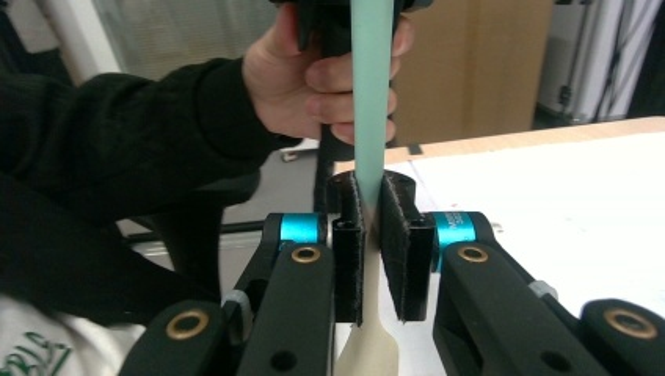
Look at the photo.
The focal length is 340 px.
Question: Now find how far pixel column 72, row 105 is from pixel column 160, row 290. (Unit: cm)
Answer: 19.4

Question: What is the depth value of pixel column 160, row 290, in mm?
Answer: 354

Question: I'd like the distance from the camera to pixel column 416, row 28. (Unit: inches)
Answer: 65.1

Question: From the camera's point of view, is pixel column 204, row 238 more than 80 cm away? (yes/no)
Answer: No.

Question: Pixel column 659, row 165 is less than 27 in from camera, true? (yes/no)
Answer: Yes.

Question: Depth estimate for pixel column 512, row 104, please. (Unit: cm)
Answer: 182.8

